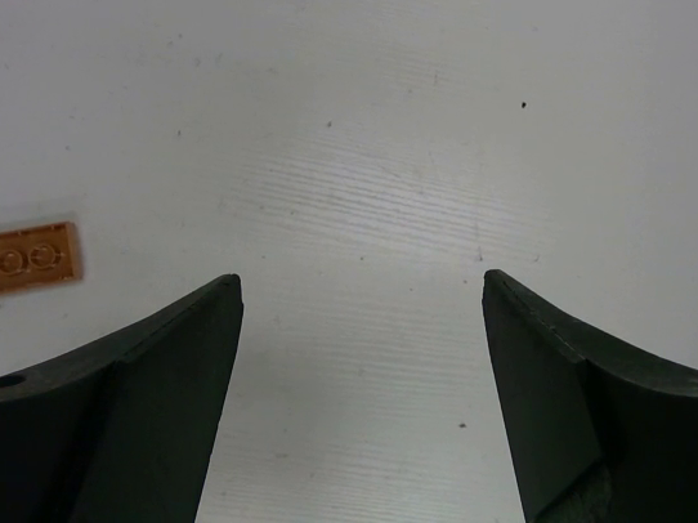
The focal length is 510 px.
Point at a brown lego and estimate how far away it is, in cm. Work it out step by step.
Pixel: (37, 255)
Opposite edges: (15, 231), (24, 287)
Span in the image = sqrt((24 - 15)^2 + (287 - 231)^2) = 57 px
Actual span ≈ 3.0 cm
Distance from the camera = focal length * actual span / span in the image = 510 * 3.0 / 57 = 26.8 cm
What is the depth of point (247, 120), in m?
0.302
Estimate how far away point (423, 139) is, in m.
0.319
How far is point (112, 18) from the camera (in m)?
0.294
